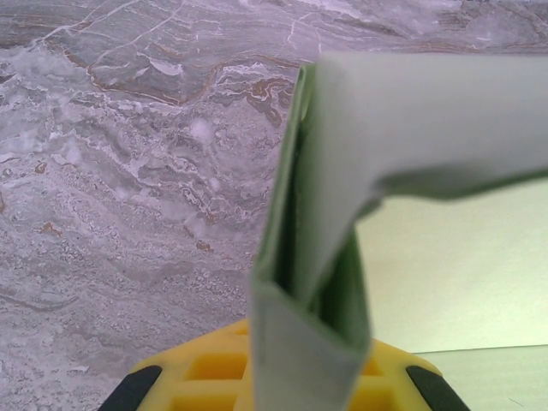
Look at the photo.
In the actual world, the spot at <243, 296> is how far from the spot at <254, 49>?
21.0 centimeters.
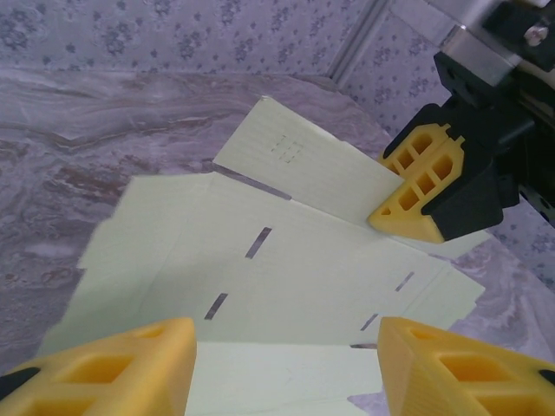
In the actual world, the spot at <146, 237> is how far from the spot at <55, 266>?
20.0 centimeters.
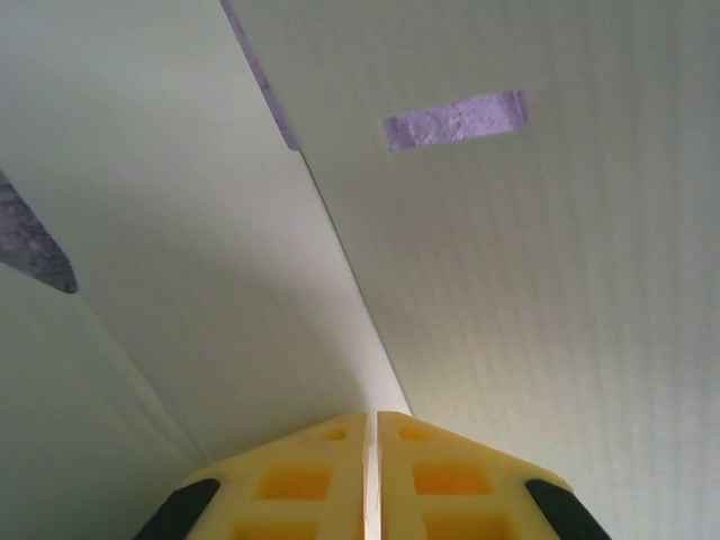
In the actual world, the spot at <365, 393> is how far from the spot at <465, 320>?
2.7 centimeters.
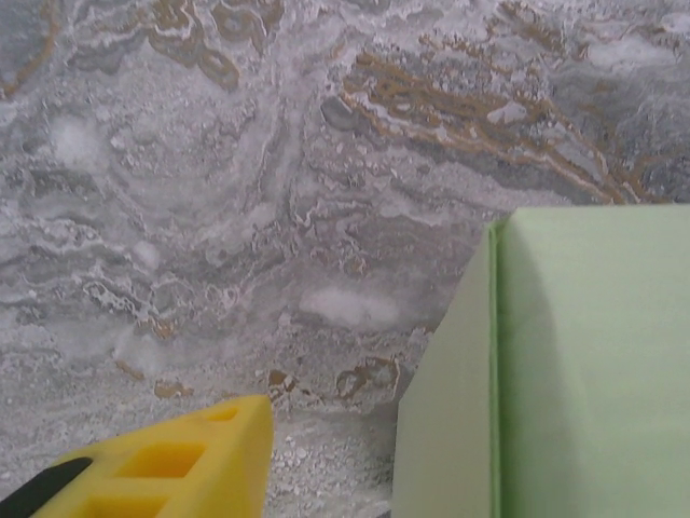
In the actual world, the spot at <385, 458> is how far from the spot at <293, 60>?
14.6 centimeters.
